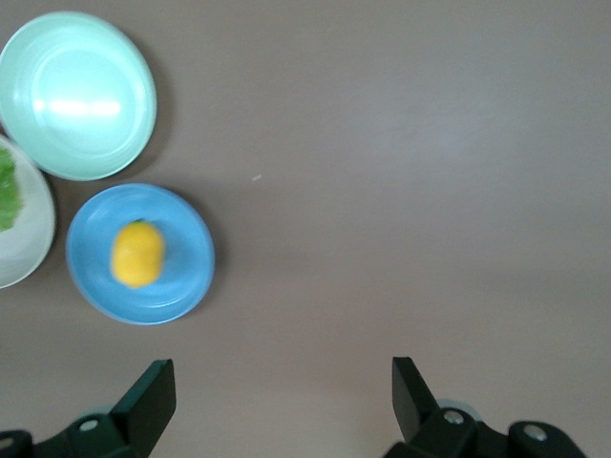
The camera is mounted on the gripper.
The real-world width of the lemon at 138,247 is close to 2.5 in.
